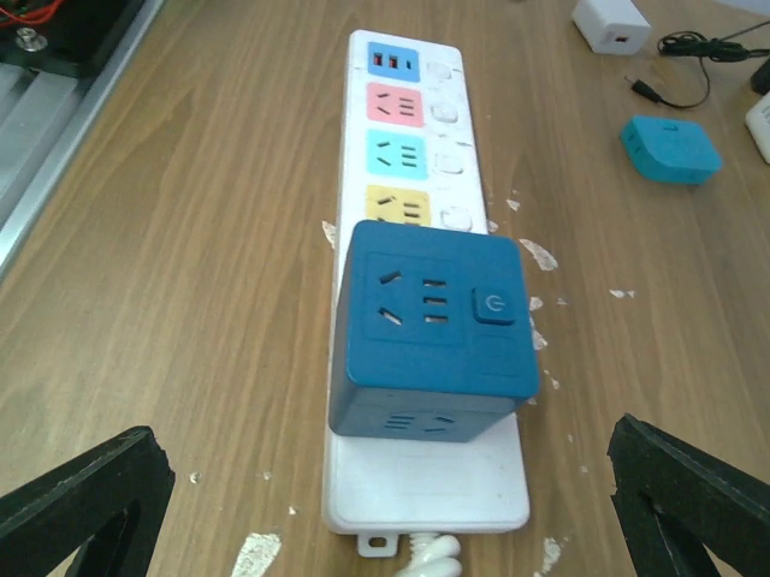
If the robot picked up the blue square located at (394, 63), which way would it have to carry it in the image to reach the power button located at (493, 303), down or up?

down

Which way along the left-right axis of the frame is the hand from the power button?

left

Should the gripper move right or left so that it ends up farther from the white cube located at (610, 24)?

left

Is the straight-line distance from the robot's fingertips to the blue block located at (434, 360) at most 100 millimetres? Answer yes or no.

yes

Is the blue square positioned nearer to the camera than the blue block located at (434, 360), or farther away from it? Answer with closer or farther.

farther

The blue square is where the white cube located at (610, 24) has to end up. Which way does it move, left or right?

left

